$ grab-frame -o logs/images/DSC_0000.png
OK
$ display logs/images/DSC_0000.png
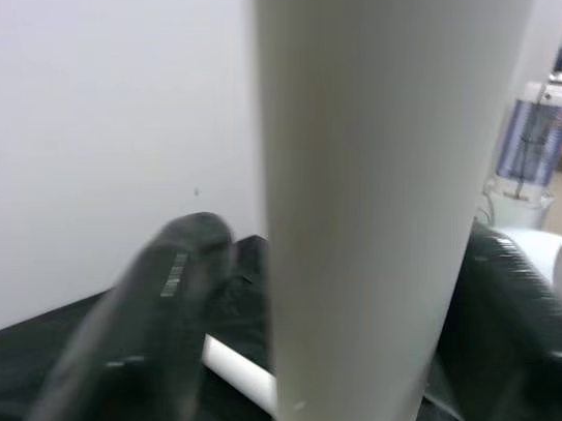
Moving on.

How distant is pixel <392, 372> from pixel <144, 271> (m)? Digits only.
0.04
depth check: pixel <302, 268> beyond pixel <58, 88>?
no
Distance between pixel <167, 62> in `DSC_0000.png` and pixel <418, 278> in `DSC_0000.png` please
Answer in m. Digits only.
0.50
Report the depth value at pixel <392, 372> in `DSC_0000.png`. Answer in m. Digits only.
0.07
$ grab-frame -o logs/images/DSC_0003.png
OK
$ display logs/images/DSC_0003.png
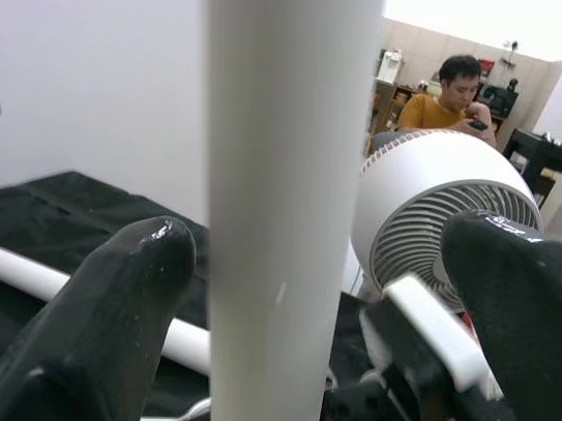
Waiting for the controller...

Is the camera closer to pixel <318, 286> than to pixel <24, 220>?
yes
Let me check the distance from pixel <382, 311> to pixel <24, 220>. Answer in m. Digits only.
0.57
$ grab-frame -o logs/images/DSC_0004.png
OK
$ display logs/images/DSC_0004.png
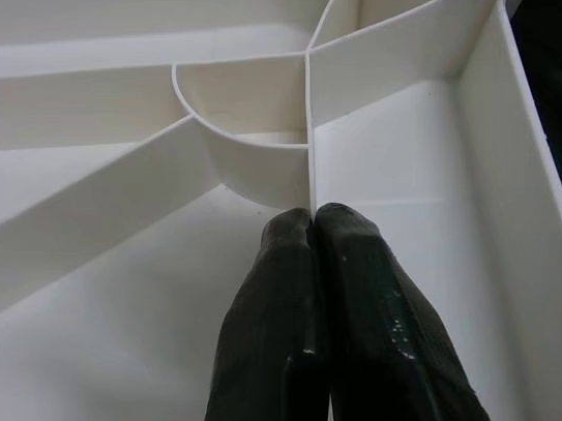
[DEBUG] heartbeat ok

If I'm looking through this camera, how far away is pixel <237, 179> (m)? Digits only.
0.14
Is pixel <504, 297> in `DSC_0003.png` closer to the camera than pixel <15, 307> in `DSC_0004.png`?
yes
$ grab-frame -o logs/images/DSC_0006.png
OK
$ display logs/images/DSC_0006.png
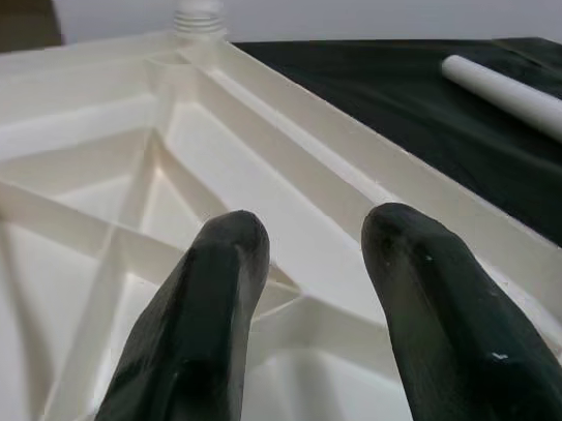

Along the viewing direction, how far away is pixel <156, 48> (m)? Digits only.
0.35
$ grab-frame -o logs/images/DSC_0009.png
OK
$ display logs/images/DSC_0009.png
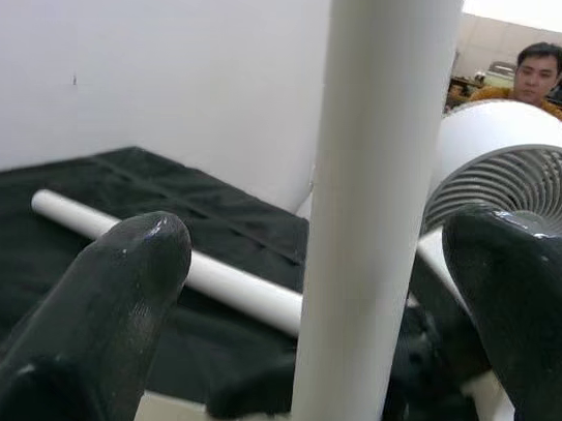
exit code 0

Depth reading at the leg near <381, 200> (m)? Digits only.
0.08
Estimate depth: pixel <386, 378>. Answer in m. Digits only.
0.11
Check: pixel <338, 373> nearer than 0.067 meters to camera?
no
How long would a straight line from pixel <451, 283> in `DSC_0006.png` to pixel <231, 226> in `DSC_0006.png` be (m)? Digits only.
0.04
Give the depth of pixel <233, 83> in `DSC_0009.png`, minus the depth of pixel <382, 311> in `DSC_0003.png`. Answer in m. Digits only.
0.72
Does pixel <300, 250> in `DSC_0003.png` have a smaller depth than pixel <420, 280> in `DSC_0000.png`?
no
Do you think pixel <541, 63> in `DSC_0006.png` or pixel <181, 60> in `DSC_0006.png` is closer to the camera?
pixel <181, 60> in `DSC_0006.png`
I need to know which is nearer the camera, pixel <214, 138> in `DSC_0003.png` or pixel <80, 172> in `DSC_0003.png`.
pixel <214, 138> in `DSC_0003.png`
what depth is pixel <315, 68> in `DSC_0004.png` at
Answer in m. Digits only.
0.13
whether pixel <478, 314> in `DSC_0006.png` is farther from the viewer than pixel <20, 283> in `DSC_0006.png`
no
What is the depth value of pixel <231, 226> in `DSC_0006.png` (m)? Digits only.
0.09
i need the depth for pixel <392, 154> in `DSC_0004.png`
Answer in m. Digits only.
0.14
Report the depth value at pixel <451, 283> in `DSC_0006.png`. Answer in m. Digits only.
0.07
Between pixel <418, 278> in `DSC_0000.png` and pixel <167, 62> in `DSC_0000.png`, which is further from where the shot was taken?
pixel <167, 62> in `DSC_0000.png`
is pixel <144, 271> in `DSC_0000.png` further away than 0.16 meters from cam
no
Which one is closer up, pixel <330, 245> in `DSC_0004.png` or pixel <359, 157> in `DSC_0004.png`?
pixel <330, 245> in `DSC_0004.png`
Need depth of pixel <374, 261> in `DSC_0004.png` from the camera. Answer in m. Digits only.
0.07
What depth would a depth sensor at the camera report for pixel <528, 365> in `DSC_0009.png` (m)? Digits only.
0.07
